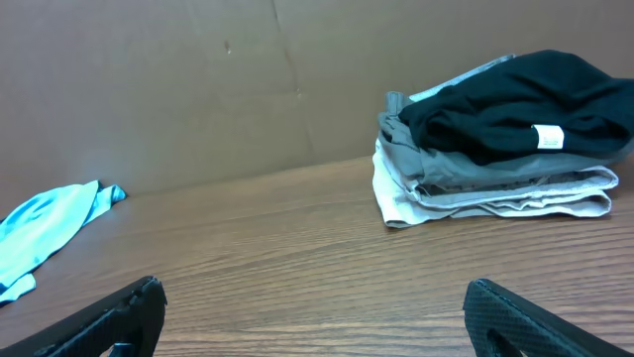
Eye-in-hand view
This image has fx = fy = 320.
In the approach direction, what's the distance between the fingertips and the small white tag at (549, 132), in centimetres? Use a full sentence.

Moving straight along its axis, the tool tip reaches the level of the small white tag at (549, 132) after 27.6 centimetres.

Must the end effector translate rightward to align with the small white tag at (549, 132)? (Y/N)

Y

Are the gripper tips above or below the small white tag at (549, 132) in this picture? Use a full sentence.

In the picture, the gripper tips are below the small white tag at (549, 132).

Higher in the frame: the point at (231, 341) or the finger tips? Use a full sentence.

The finger tips are higher in the frame.

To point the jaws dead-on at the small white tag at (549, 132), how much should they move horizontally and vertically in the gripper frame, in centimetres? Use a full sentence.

In the end effector's frame, pointing the fingers straight at the small white tag at (549, 132) calls for a shift of 26.2 centimetres right and 3.2 centimetres down.

